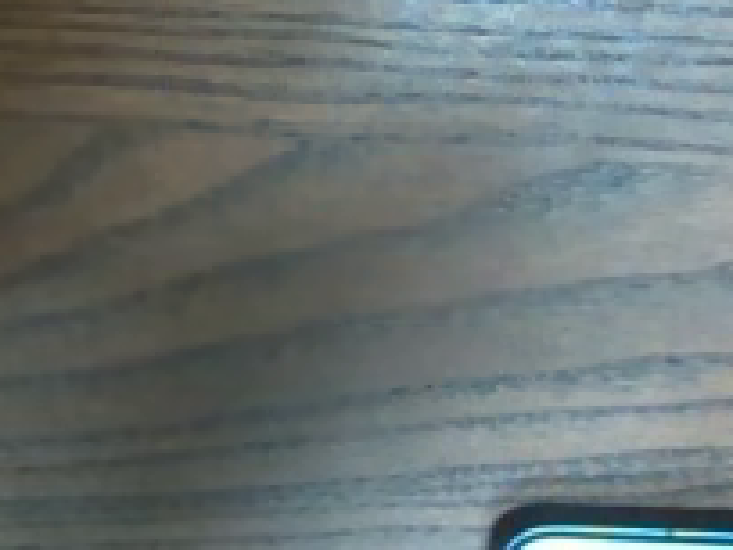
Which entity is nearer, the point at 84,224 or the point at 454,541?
the point at 84,224

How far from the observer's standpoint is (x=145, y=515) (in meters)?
0.22

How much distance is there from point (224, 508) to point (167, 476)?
0.041 ft

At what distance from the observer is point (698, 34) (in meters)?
0.20

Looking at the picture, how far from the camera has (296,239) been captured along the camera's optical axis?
8.07 inches

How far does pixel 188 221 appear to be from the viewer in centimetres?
20.3

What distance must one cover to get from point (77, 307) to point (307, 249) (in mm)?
43

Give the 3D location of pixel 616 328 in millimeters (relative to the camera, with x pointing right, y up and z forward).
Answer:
(42, -9, 213)

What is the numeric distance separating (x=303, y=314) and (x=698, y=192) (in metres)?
0.07

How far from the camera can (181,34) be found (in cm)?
19.4

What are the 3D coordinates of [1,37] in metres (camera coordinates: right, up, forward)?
(-0.062, 0.040, 0.192)

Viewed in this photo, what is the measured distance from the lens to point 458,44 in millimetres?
198

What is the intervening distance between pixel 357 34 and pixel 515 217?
0.135 ft

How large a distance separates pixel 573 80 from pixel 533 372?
0.05 meters

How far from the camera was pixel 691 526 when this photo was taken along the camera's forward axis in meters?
0.22

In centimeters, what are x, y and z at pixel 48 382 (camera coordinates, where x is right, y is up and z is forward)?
(-5.9, -2.0, 21.0)

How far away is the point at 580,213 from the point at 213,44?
2.68 inches

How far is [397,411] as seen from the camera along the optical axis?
0.706ft

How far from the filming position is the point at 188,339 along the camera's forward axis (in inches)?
8.24
